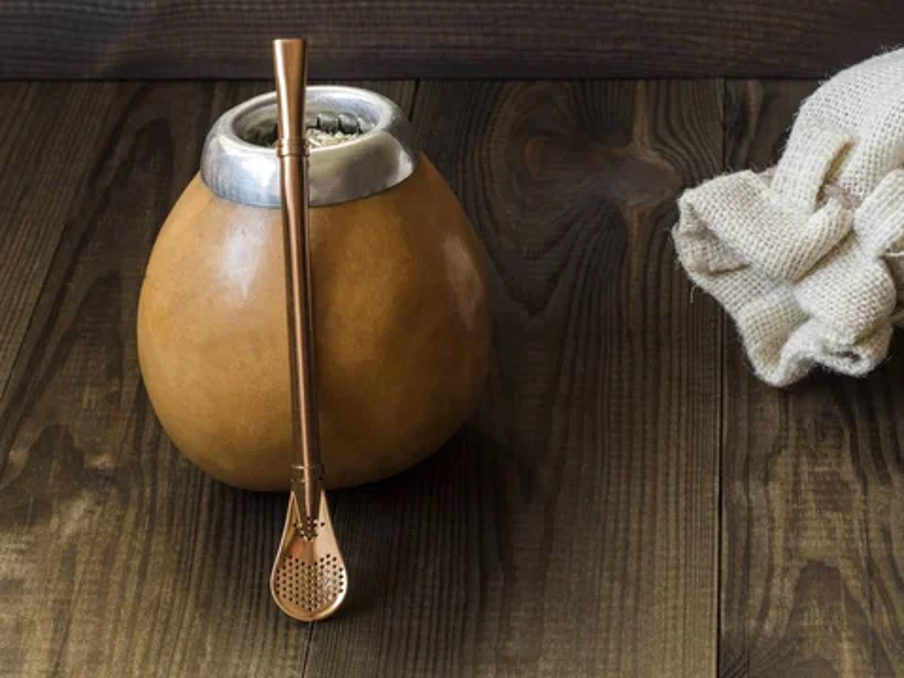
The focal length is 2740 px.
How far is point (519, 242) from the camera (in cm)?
93.6
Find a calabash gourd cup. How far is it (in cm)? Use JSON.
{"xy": [357, 299], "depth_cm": 75.6}
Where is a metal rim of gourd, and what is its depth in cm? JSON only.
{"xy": [329, 165], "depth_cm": 75.0}
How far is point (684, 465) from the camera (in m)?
0.819
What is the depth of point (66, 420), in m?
0.845
